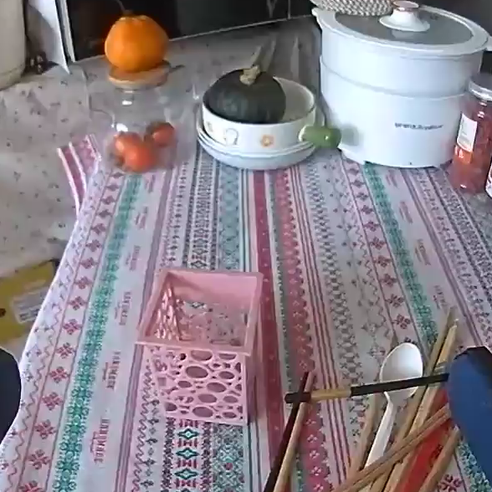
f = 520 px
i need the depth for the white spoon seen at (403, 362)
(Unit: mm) In this image, the depth of the white spoon seen at (403, 362) is roughly 407 millimetres.
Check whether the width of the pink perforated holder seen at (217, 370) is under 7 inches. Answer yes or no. yes
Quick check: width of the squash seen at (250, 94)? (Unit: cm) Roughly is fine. The width across the squash seen at (250, 94) works out to 10 centimetres.
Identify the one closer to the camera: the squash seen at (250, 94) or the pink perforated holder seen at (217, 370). Between the squash seen at (250, 94) and the pink perforated holder seen at (217, 370), the one that comes first in depth is the pink perforated holder.
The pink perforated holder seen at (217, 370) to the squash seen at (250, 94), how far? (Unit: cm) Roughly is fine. In the real scene, the pink perforated holder seen at (217, 370) and the squash seen at (250, 94) are separated by 40 centimetres, point to point.
